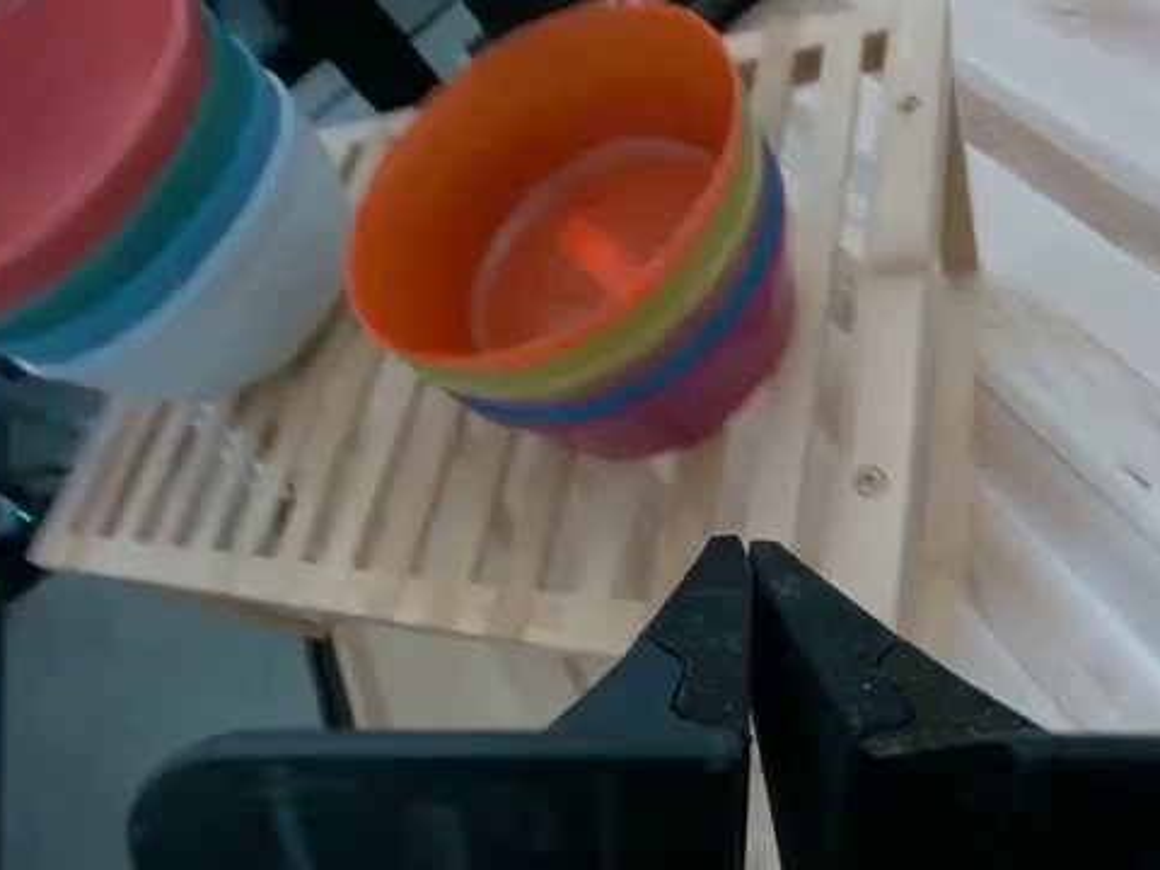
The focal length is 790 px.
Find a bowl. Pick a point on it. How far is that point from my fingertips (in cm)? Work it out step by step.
Where the fingertips would meet: at (750, 575), depth ≈ 10.9 cm
Bowl: at (225, 329), depth ≈ 30.0 cm
Ahead = object depth − fingertip depth = 30.0 − 10.9 = 19.1 cm
Right of the fingertips ≈ -18.3 cm
Down from the fingertips ≈ -6.2 cm
Total distance = √(ahead² + right² + down²) = √(19.1² + (-18.3)² + (-6.2)²) = 27.2 cm
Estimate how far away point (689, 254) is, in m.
0.194
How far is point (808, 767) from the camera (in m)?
0.072
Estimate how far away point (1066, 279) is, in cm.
41.2
